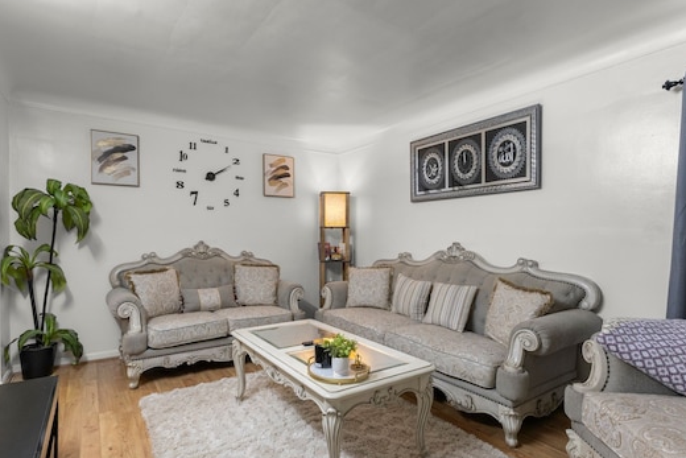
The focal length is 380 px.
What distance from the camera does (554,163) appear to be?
3.01m

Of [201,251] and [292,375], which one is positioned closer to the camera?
[292,375]

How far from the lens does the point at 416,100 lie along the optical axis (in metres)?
3.60

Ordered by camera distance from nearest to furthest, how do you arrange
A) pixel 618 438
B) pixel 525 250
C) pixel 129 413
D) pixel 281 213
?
1. pixel 618 438
2. pixel 129 413
3. pixel 525 250
4. pixel 281 213

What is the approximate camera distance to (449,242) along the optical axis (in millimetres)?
3746

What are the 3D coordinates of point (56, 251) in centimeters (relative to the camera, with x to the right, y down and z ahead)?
(-271, 21, 344)

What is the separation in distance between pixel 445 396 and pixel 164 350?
2.29 metres

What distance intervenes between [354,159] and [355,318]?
2384mm

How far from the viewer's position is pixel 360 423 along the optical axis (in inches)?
93.7

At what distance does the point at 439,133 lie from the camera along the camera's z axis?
3856 mm

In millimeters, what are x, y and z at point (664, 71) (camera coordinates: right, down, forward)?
(1965, -957, 2486)

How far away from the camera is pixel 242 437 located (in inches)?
85.9

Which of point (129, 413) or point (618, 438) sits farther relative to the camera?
point (129, 413)

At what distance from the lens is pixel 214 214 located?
4.33m

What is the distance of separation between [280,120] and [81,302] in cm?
270

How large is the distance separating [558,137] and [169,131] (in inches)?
145

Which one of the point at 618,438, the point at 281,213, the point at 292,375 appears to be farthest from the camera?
the point at 281,213

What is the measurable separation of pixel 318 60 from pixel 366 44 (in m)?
0.38

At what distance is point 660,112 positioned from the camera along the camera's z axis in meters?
2.48

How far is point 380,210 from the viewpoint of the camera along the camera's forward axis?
4602mm

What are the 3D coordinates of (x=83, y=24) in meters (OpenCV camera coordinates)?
(-1.50, -1.18, 2.18)

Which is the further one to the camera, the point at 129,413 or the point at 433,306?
the point at 433,306

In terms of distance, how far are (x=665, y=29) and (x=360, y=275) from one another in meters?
2.86
